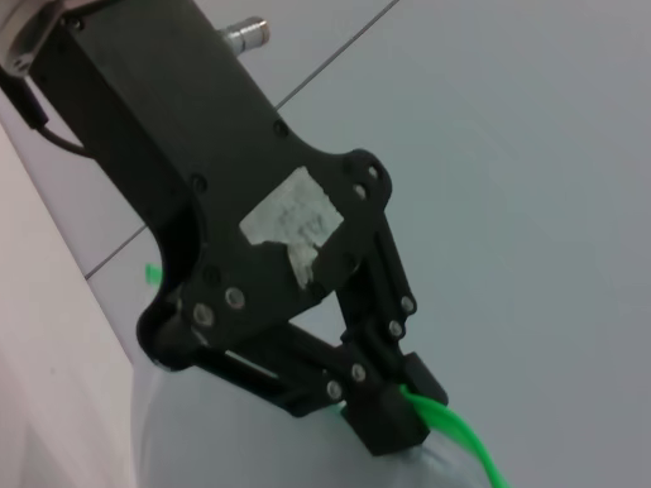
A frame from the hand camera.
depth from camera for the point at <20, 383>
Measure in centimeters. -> Close to 44.3 centimeters.
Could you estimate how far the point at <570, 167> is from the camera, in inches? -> Depth: 19.8 inches.
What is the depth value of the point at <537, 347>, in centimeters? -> 48.2 centimeters, roughly.
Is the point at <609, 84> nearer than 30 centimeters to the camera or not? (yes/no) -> No.
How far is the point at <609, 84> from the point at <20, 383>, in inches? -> Straight line: 16.2 inches.
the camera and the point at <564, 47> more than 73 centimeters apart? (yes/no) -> No.
